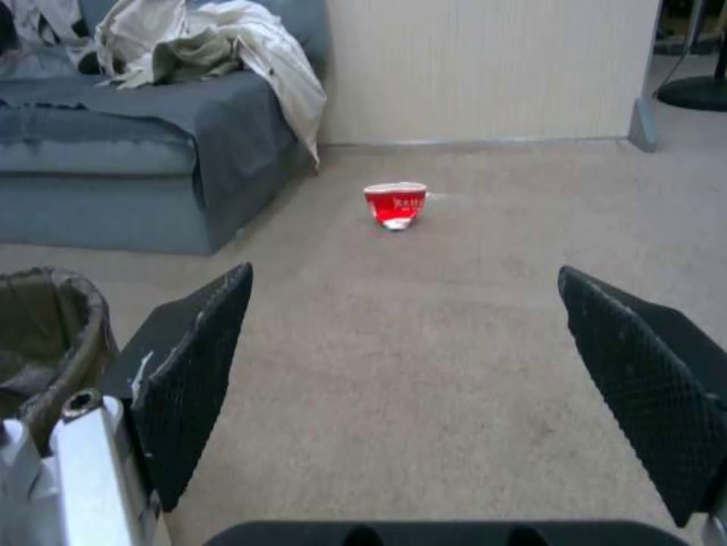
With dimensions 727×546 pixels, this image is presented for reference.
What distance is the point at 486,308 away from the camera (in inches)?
26.77

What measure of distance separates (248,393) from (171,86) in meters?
0.752

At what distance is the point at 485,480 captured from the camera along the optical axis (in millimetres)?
439

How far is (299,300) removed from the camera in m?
0.744

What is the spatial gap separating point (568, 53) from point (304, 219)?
37.80 inches

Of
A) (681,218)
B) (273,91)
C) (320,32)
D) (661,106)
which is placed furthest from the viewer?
(661,106)

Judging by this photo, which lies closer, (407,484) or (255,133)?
(407,484)

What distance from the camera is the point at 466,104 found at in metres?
1.328

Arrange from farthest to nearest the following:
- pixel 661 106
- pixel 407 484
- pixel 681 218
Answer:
pixel 661 106
pixel 681 218
pixel 407 484

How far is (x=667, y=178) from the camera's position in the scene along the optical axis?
1021mm

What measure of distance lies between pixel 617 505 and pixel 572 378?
0.537 feet

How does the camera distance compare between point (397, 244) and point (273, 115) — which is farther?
point (273, 115)

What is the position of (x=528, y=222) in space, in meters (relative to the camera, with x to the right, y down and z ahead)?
(0.407, -0.105, 0.901)

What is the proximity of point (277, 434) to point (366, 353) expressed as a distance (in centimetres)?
17.9

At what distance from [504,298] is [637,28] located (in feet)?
3.171

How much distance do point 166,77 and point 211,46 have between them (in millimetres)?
143

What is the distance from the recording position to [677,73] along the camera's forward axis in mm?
1904

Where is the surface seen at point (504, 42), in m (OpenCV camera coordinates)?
(0.477, -0.598, 1.231)

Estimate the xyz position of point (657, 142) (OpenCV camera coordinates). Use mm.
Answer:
(991, -348, 1230)

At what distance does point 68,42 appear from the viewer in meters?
1.342

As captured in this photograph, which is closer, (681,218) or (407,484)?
(407,484)

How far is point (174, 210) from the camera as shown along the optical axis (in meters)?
0.877

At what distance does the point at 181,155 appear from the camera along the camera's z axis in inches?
30.95
